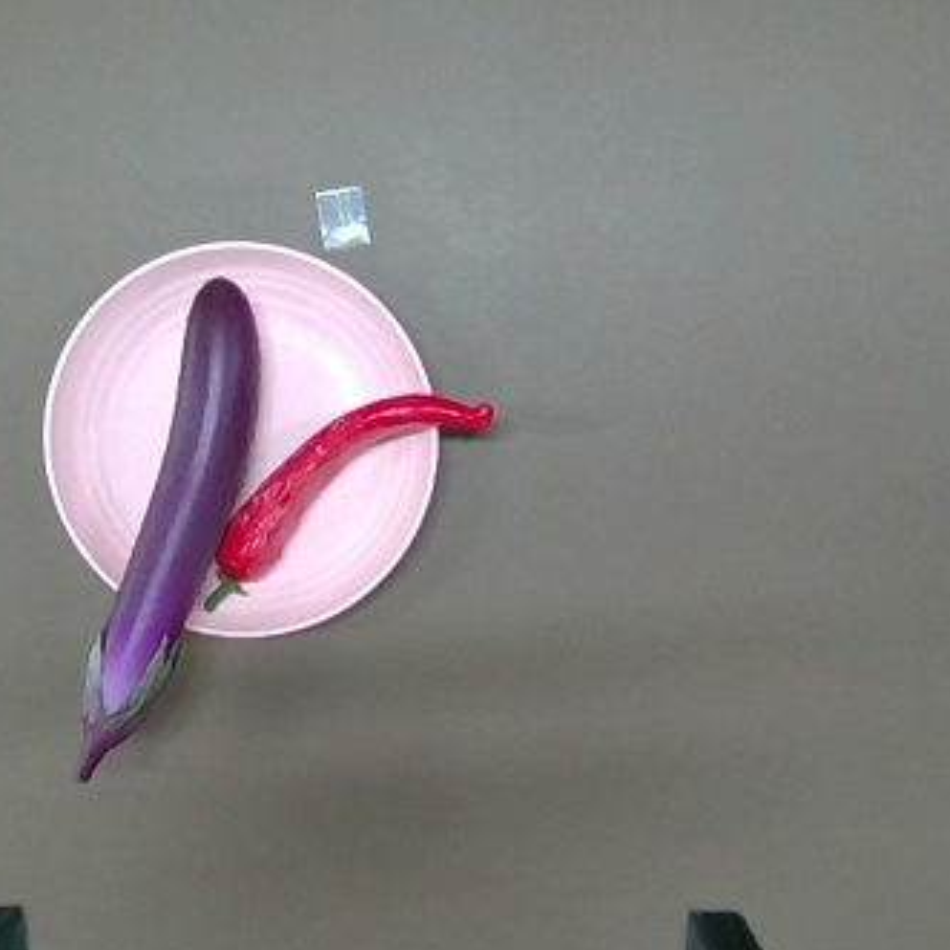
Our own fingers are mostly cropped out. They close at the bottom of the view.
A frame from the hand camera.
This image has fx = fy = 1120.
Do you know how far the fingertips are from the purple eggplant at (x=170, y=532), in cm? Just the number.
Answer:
38.7
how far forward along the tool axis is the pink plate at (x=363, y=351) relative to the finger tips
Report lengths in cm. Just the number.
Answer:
40.9
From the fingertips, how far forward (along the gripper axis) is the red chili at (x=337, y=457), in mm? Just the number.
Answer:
395
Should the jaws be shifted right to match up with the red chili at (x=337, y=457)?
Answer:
nope
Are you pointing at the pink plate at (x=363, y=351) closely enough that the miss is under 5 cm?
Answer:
nope
